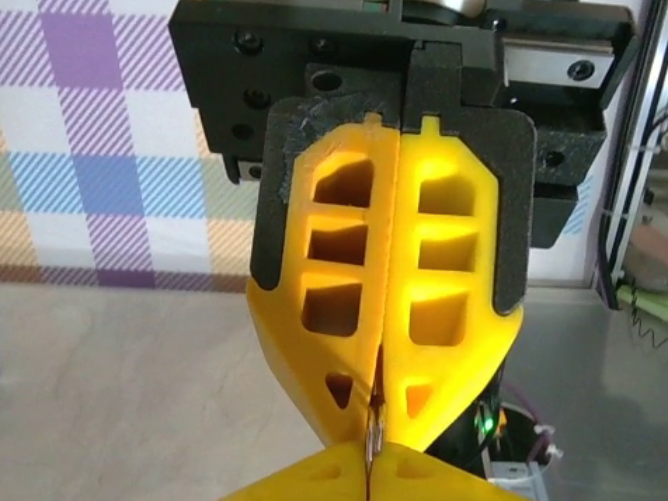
I'm wondering how far the spot at <260, 94> is from the spot at <10, 149>. [inches]
30.5
the depth at the spot at <277, 434> (inches)?
20.6
Please identify which of the spot at <145, 480> and the spot at <260, 94> is nearest the camera.
spot at <260, 94>
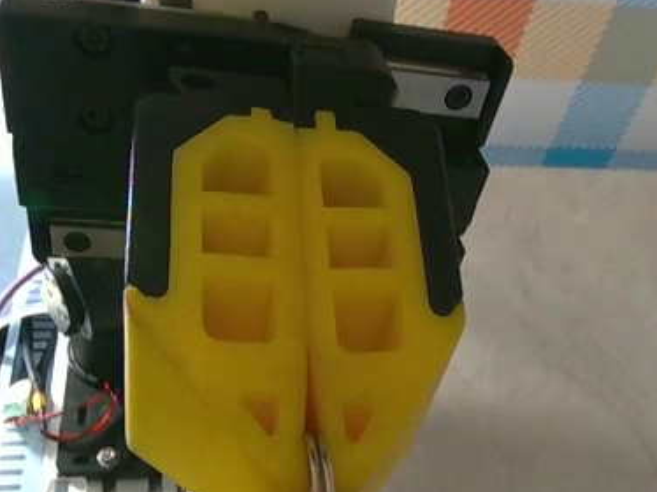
I'm wondering how far the spot at <236, 141> is from the spot at <285, 378>. [inches]
1.6
the depth at the spot at <297, 166> (inches)?
4.5
Please identify which of the spot at <552, 412> and the spot at <236, 141> is nearest the camera.
spot at <236, 141>
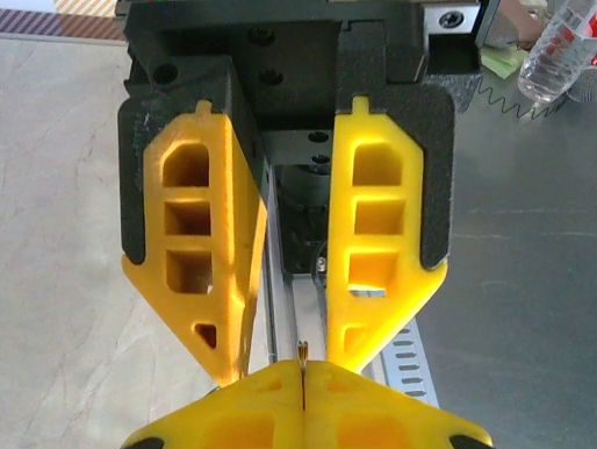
I'm wondering how far the spot at <323, 140> is from the spot at <483, 437>. [inches]
4.0
the depth at the spot at <483, 437> (inches)?
2.5
Please identify which of the spot at <545, 51> and the spot at <323, 140> is nearest the camera.
spot at <323, 140>
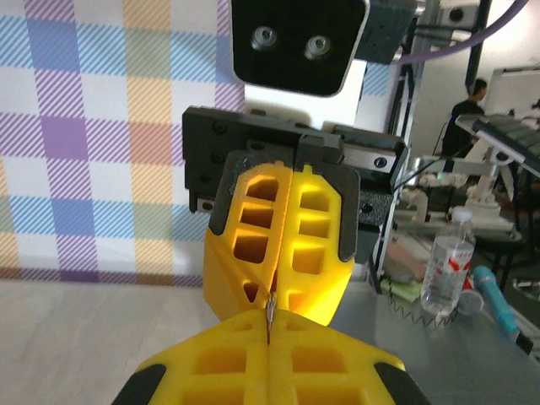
I'm wondering how far the spot at <345, 227> is from the spot at <29, 259>. [inches]
34.6
the depth at the spot at <439, 70> (inches)?
133.0
Please identify which of the spot at <414, 99> and the spot at <29, 259> is nearest the camera.
spot at <414, 99>
